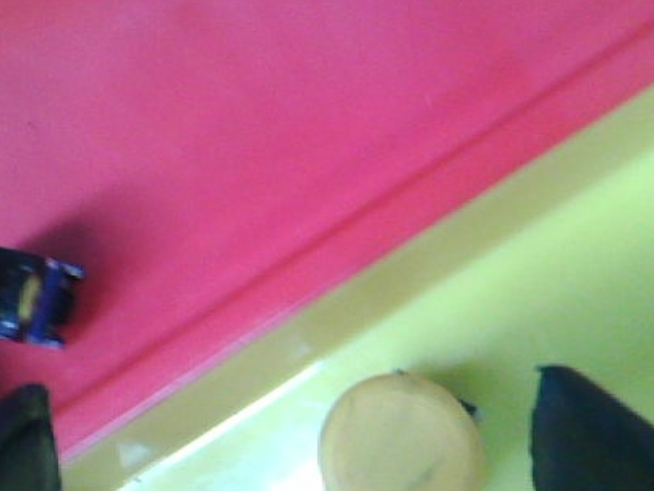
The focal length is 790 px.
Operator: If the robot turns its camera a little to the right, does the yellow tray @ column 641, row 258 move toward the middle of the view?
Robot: yes
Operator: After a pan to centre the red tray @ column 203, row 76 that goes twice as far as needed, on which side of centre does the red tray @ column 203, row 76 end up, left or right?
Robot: right
